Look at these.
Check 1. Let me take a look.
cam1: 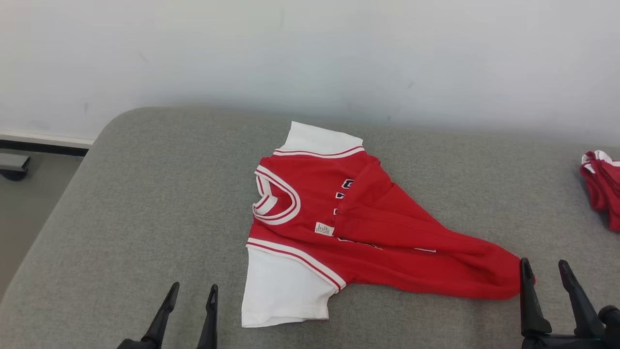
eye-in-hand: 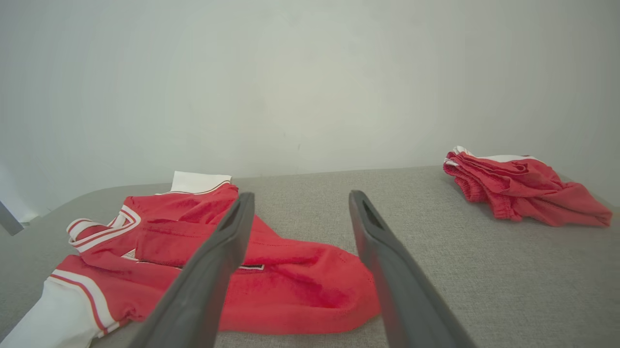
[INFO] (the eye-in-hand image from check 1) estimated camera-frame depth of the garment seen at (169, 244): 28 centimetres
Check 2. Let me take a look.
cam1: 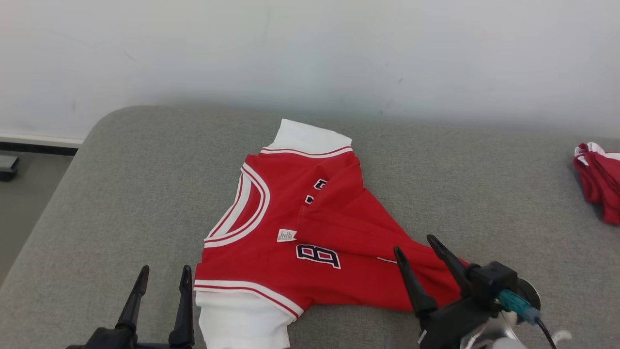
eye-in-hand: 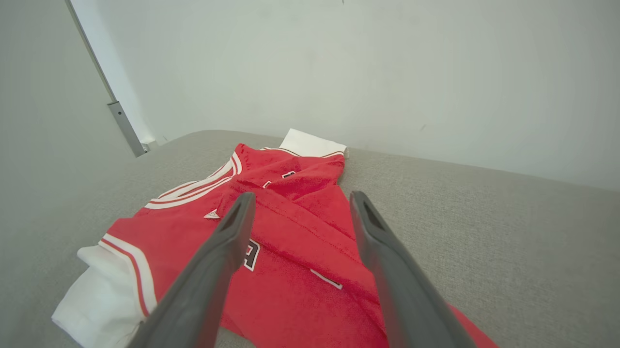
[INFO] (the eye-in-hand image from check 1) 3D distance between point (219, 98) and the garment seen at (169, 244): 42 centimetres
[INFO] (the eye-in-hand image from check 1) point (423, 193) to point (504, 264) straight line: 15 centimetres
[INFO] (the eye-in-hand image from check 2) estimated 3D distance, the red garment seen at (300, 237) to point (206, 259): 16 centimetres
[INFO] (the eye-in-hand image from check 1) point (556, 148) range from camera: 53 centimetres
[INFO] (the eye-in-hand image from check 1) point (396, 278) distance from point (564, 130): 72 centimetres
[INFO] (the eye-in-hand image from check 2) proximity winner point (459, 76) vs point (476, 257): point (476, 257)
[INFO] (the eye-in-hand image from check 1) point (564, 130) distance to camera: 51 centimetres
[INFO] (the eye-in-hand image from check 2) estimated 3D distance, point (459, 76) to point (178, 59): 80 centimetres
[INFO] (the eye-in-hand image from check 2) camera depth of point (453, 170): 35 centimetres
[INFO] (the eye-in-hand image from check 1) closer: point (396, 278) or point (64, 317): point (396, 278)
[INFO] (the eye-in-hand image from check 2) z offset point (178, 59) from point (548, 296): 57 centimetres
